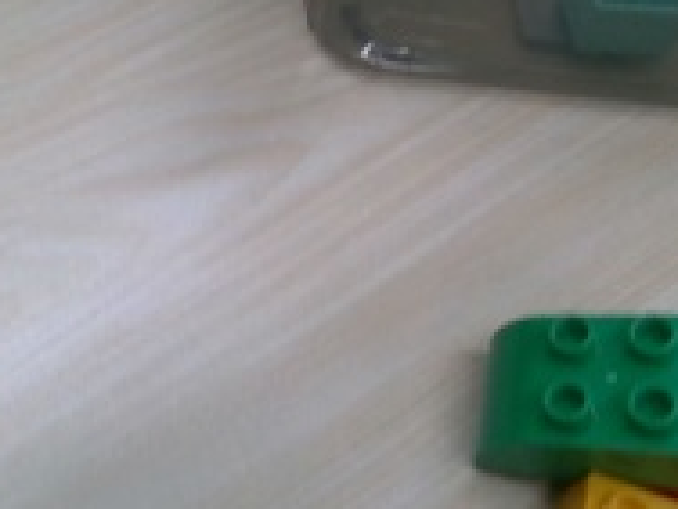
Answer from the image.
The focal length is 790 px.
**Determine whether the surface at [207, 211] or the green brick at [589, 395] is closer to the camera.**
The green brick at [589, 395]

**How far into the scene is the surface at [427, 95], counting from the camera?**
0.256 m

**how much further back is the surface at [593, 74] compared to the surface at [113, 323]**
0.053 m

**From the viewpoint of this shot, is the surface at [138, 37] under 0.6 m away? Return a boolean.**
True

**How far is the surface at [275, 52] from where the picture was taken?**
0.256 m

**Quick one: depth of the surface at [369, 359]?**
0.204 m

